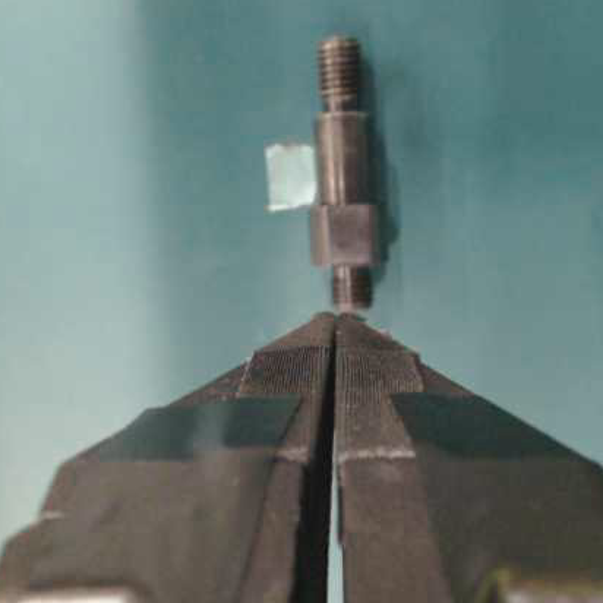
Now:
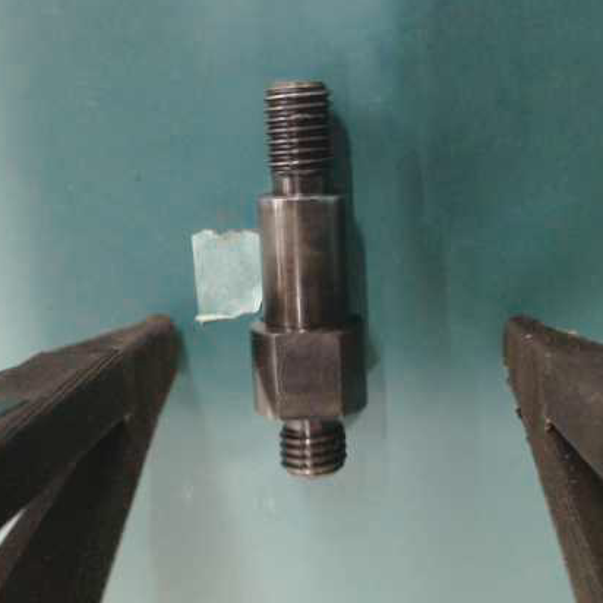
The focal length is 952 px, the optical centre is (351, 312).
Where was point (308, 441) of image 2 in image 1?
[348, 283]
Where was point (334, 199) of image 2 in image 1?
[364, 115]
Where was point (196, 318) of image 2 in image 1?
[269, 207]
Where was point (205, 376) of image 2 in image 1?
[275, 250]
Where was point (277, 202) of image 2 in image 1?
[325, 116]
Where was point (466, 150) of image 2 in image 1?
[455, 83]
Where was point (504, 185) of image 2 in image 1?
[483, 108]
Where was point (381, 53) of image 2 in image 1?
[394, 17]
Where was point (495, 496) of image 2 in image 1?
[484, 337]
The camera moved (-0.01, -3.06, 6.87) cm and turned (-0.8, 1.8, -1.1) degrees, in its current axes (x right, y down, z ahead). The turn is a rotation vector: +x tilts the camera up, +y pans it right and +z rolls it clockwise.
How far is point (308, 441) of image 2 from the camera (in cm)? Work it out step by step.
In image 1: (348, 283)
Lens distortion: small
Without the rotation = (348, 283) rotated by (0.8, -1.8, 1.1) degrees = (319, 269)
Parallax in y = 269 − 441 = -172 px
Pixels from centre = 269 − 312 = -43 px
Depth = (focal length × move down − pixels from centre × move ahead) / parallax = (952 × (-3.06) − (-43) × 6.87) / (-172) = (-2913.12 − (-295.41)) / (-172) = -2617.71 / (-172) = 15.2 cm
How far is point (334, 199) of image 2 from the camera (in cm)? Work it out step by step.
In image 1: (364, 115)
Lens distortion: small
Without the rotation = (364, 115) rotated by (0.8, -1.8, 1.1) degrees = (338, 101)
Parallax in y = 101 − 199 = -98 px
Pixels from centre = 101 − 312 = -211 px
Depth = (focal length × move down − pixels from centre × move ahead) / parallax = (952 × (-3.06) − (-211) × 6.87) / (-98) = (-2913.12 − (-1449.57)) / (-98) = -1463.55 / (-98) = 14.9 cm
